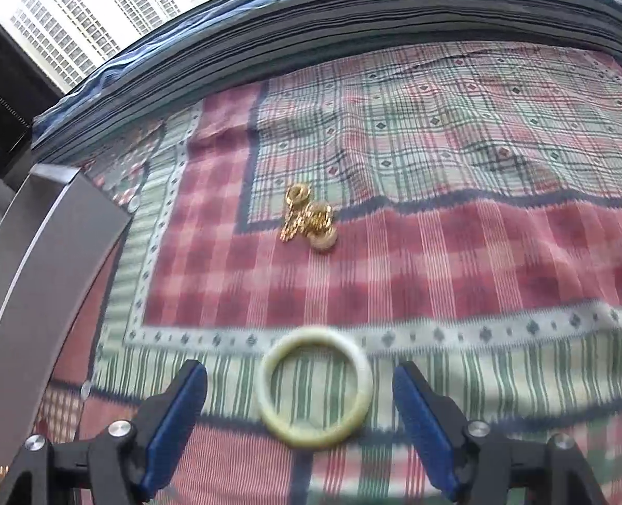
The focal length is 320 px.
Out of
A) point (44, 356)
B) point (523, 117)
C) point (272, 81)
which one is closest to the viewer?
point (523, 117)

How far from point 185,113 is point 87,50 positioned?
42.6 cm

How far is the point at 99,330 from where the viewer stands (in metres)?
0.287

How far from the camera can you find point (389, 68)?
1.076 feet

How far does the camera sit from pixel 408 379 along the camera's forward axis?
98 millimetres

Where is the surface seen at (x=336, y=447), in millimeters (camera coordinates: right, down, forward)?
(17, 120, 171)

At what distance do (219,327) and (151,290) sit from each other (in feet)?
0.327

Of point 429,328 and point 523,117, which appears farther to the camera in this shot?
point 523,117

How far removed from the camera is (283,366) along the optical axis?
209mm

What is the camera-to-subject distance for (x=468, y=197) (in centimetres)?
22.0

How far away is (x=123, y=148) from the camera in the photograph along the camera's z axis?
1.543ft

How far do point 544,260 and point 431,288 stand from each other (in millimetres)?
86

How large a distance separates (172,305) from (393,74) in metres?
0.342

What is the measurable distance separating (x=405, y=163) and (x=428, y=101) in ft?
0.307

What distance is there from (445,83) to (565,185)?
0.169 metres

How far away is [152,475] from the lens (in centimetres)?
5.6

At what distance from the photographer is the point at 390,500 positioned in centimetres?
14.3

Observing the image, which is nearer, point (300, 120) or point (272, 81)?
point (300, 120)

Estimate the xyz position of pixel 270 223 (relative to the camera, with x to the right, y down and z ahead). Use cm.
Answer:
(-3.6, -2.5, 27.8)

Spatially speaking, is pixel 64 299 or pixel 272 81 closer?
pixel 64 299

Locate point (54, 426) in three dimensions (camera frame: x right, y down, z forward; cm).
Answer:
(-30.4, 20.0, 24.3)

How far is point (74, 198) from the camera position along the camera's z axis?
0.283 meters

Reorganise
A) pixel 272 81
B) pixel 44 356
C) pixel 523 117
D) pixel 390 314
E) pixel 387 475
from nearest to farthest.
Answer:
pixel 387 475
pixel 390 314
pixel 523 117
pixel 44 356
pixel 272 81
